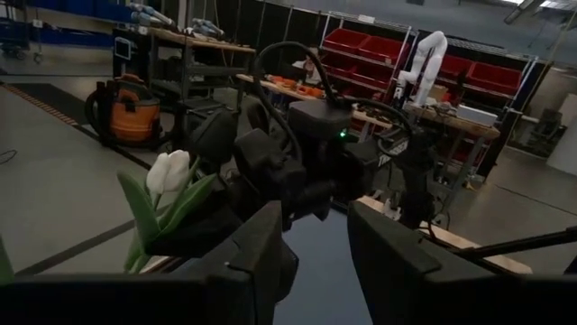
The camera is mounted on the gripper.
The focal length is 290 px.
Query: How far apart sideways are the gripper tips and the leaf at [195, 194], and in what direction?
Result: left 9.6 centimeters
Query: Forward gap along the gripper's axis between gripper tips and the leaf at [195, 194]?
Result: roughly 14.2 centimeters
